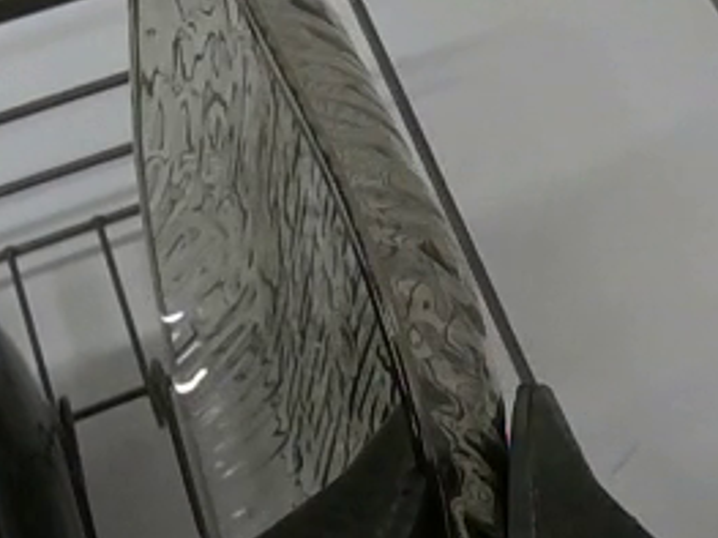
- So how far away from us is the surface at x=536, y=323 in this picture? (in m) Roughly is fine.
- 0.36m
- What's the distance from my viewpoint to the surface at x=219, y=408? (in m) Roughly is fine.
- 0.22m
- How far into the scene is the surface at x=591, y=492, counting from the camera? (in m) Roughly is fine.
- 0.10m
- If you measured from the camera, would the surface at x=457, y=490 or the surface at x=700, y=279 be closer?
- the surface at x=457, y=490
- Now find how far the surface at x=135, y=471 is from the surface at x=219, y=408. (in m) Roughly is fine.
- 0.15m
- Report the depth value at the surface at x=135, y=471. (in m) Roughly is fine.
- 0.36m
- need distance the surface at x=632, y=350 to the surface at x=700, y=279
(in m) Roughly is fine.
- 0.04m
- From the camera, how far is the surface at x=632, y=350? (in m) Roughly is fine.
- 0.36m
